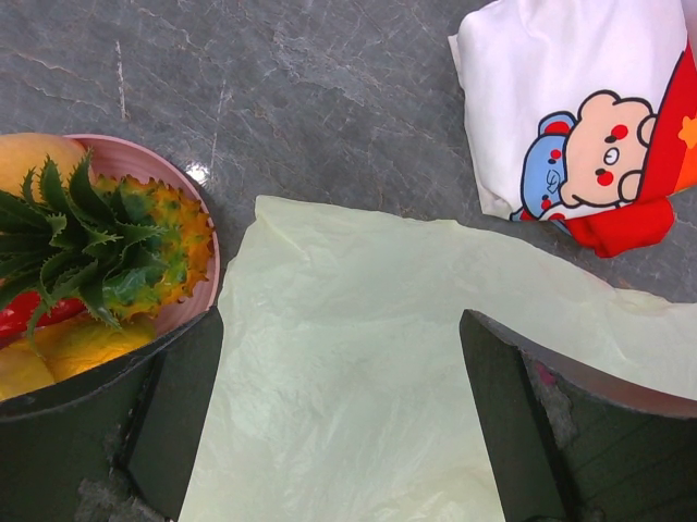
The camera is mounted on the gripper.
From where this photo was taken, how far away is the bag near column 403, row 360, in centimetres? approx. 22.0 centimeters
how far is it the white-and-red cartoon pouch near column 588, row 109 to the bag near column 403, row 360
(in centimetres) approx. 28.3 centimeters
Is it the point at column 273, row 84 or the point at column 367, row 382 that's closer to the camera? the point at column 367, row 382
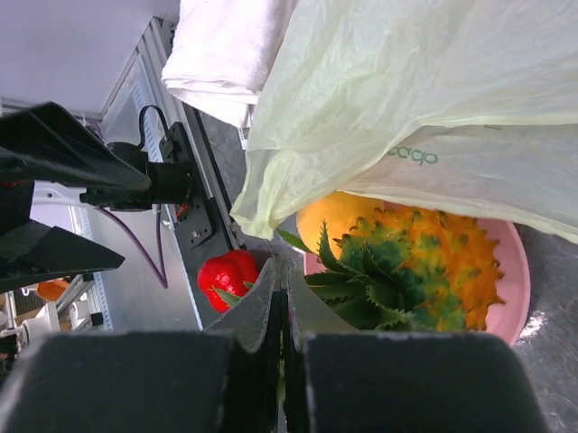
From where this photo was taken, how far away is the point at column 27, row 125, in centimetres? approx. 21.2 centimeters
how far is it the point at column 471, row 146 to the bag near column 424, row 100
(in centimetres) approx. 4.1 centimeters
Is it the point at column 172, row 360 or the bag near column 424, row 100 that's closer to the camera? the point at column 172, row 360
